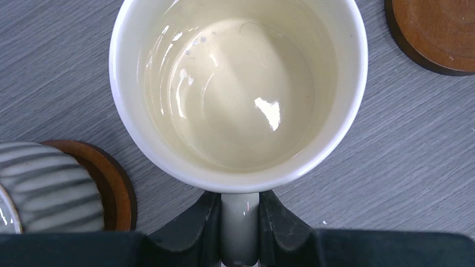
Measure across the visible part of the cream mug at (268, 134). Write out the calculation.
Real size ≈ 7.7 cm
Endpoints: (130, 134), (344, 134)
Size in the image = 344 − 130 = 214 px
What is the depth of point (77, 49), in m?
0.215
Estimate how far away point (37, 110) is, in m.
0.216
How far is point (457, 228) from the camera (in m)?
0.203
